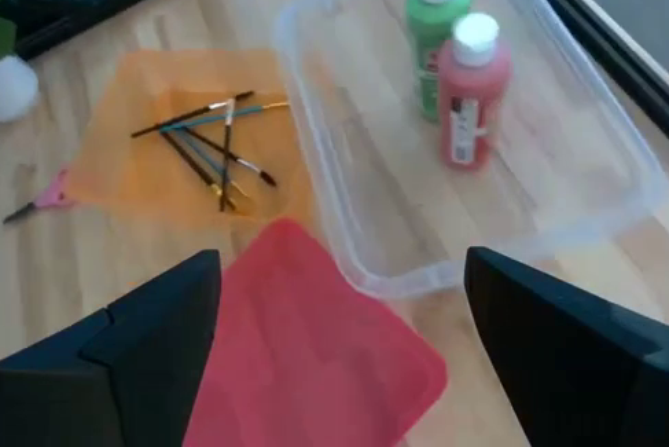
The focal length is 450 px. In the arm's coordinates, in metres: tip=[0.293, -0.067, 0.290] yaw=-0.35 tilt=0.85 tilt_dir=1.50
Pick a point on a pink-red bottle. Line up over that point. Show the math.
Pink-red bottle: pixel (474, 88)
Spot straight below the gripper: (432, 370)
Gap right in the image ≈ 0.056 m
Gap up in the image ≈ 0.171 m
Image right, in the arm's axes = (cos(yaw), sin(yaw)) = (cos(-0.35), sin(-0.35)) = (0.939, -0.343)
Image up, in the arm's axes = (-sin(yaw), cos(yaw)) = (0.343, 0.939)
Move = gap right × image right + gap up × image up = 0.056 × (0.939, -0.343) + 0.171 × (0.343, 0.939) = (0.111, 0.141) m
Goal = tip + move = (0.293, -0.067) + (0.111, 0.141) = (0.404, 0.074) m
Distance to move = √(0.111² + 0.141²) = 0.179 m
Lined up before moving (within 0.02 m)? 0.179 ≥ 0.02, so no
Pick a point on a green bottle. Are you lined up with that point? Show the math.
Green bottle: pixel (436, 14)
Spot straight below the gripper: (432, 370)
Gap right in the image ≈ 0.038 m
Gap up in the image ≈ 0.238 m
Image right, in the arm's axes = (cos(yaw), sin(yaw)) = (cos(-0.35), sin(-0.35)) = (0.939, -0.343)
Image up, in the arm's axes = (-sin(yaw), cos(yaw)) = (0.343, 0.939)
Move = gap right × image right + gap up × image up = 0.038 × (0.939, -0.343) + 0.238 × (0.343, 0.939) = (0.117, 0.210) m
Goal = tip + move = (0.293, -0.067) + (0.117, 0.210) = (0.410, 0.143) m
Distance to move = √(0.117² + 0.210²) = 0.240 m
Lined up (within 0.02 m)? 0.240 ≥ 0.02, so no
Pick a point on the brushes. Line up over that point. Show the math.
Brushes: pixel (232, 156)
Spot straight below the gripper: (432, 370)
Gap right in the image ≈ -0.190 m
Gap up in the image ≈ 0.224 m
Image right, in the arm's axes = (cos(yaw), sin(yaw)) = (cos(-0.35), sin(-0.35)) = (0.939, -0.343)
Image up, in the arm's axes = (-sin(yaw), cos(yaw)) = (0.343, 0.939)
Move = gap right × image right + gap up × image up = -0.190 × (0.939, -0.343) + 0.224 × (0.343, 0.939) = (-0.102, 0.276) m
Goal = tip + move = (0.293, -0.067) + (-0.102, 0.276) = (0.191, 0.209) m
Distance to move = √((-0.102)² + 0.276²) = 0.294 m
Lined up before moving (within 0.02 m)? 0.294 ≥ 0.02, so no
